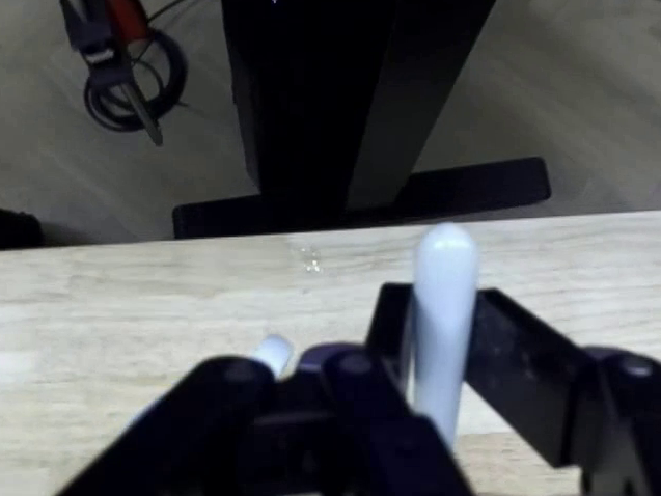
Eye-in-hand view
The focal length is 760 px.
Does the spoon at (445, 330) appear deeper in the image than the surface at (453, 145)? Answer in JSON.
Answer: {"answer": false}
